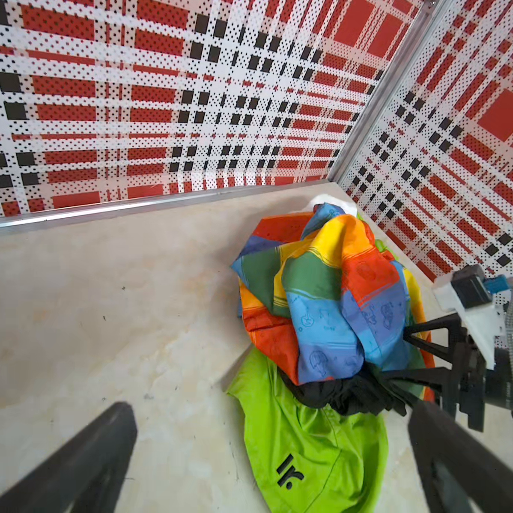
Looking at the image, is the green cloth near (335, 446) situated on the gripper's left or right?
Right

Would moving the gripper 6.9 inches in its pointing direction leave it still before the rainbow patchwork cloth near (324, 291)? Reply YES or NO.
YES

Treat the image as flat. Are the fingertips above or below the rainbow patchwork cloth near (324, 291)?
Below

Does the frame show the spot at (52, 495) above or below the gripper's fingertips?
Below

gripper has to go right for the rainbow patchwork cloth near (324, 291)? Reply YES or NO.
YES

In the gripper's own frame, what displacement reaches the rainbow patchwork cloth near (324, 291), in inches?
Right 2.8 inches, down 4.4 inches and forward 9.4 inches

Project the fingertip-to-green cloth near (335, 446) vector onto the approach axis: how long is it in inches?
6.5 inches

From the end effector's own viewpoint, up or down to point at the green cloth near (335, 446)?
Down

